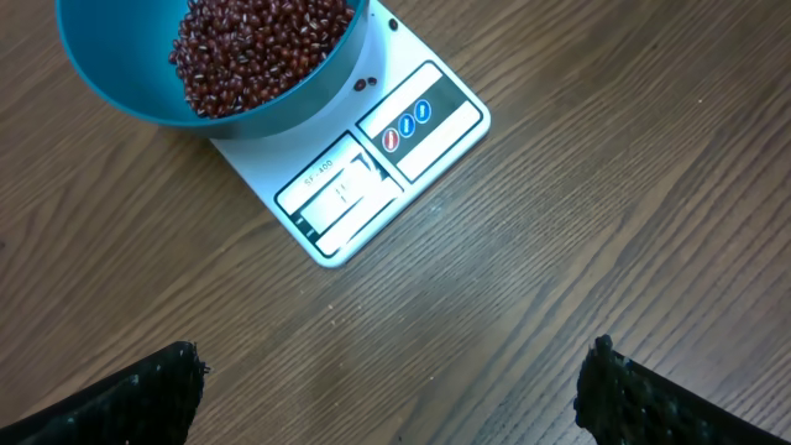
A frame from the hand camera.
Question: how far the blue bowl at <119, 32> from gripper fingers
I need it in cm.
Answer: 25.8cm.

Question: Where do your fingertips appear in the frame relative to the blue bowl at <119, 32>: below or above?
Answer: Below.

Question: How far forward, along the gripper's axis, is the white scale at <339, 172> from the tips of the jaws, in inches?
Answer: 7.2in.

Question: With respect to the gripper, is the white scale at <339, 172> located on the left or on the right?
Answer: Left.

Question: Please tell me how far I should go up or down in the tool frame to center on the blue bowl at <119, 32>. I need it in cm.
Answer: 7.0cm up.

